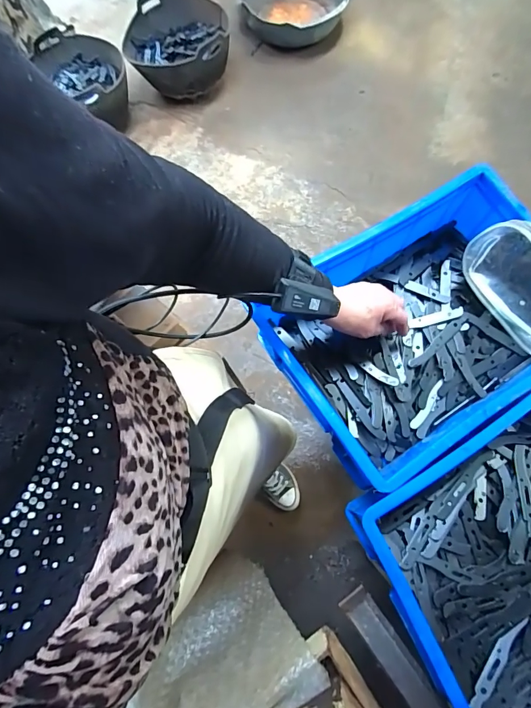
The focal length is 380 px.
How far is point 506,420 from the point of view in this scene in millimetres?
433

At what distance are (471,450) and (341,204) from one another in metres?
1.231

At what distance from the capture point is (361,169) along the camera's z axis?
1.439 metres

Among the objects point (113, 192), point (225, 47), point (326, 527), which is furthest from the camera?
point (225, 47)

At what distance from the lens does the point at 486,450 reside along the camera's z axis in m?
0.499

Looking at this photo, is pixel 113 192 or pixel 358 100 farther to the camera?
pixel 358 100

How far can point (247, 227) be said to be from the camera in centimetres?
34.5

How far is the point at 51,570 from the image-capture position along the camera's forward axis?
0.155 m

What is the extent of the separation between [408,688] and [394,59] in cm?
201.1

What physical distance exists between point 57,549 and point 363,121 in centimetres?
177.4

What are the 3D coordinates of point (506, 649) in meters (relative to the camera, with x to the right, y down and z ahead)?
(0.283, 0.347, 0.410)

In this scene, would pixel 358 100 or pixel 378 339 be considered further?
pixel 358 100

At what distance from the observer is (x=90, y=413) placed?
7.18 inches

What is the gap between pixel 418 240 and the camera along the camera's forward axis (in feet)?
2.036

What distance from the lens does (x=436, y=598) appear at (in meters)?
0.438

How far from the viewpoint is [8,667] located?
14.6 centimetres

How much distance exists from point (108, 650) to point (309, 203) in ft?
4.976

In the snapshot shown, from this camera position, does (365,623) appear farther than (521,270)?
No

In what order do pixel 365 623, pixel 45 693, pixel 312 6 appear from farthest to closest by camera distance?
pixel 312 6, pixel 365 623, pixel 45 693

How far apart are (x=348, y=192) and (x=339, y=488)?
106.9 centimetres

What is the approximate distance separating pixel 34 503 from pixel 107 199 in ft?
0.424

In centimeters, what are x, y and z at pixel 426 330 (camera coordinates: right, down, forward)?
(24.8, -3.4, 56.1)

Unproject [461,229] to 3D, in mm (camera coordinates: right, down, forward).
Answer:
(341, -213, 633)
